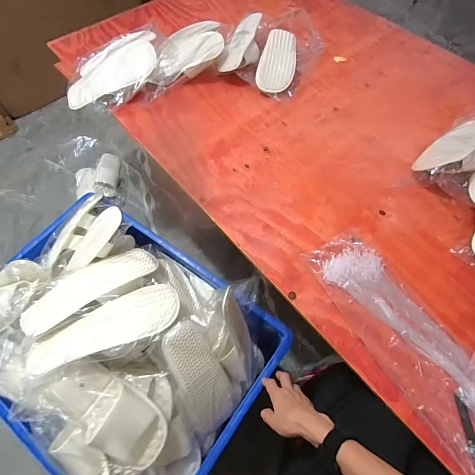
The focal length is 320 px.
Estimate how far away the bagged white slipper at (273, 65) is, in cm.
89.3
